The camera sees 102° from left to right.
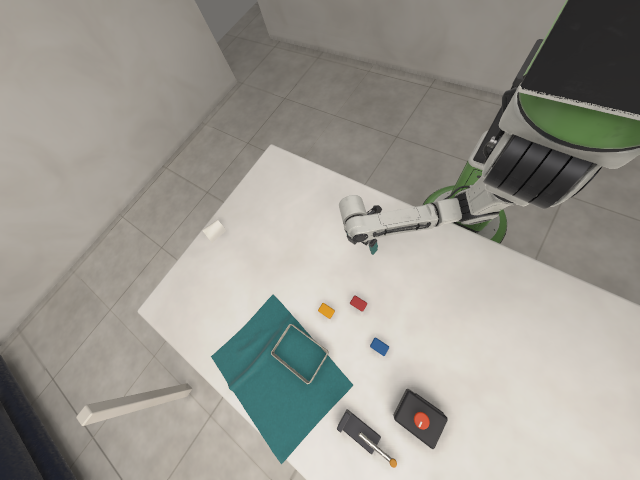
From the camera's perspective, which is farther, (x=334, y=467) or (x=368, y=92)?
(x=368, y=92)

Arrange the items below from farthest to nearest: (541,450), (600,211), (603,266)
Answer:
(600,211) → (603,266) → (541,450)

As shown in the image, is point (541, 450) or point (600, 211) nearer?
point (541, 450)

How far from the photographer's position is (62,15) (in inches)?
62.61

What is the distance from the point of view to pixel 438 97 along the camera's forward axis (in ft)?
7.169

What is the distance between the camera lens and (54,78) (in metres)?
1.683

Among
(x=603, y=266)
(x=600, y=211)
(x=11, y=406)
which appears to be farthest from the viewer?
(x=11, y=406)

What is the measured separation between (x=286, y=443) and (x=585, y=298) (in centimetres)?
111.3

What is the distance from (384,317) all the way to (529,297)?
497 mm

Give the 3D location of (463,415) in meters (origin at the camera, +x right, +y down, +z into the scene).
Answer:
(0.450, 0.550, 0.810)

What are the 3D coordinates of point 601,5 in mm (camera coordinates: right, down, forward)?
(184, -153, 169)

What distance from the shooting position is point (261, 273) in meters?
1.121

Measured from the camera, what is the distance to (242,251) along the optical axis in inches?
46.42

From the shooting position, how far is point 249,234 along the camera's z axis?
120.5cm

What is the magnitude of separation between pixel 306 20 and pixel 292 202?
7.634ft

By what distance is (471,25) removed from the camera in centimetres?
180.5

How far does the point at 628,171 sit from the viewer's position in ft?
5.481

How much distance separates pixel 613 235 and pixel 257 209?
2092 millimetres

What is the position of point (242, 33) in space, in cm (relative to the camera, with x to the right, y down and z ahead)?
(-93.1, -248.1, 310.4)

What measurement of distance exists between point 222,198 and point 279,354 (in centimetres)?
164.1

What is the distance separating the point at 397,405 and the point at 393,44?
264.0cm

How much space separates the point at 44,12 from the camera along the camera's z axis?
1.530 metres

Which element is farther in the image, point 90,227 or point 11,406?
point 90,227
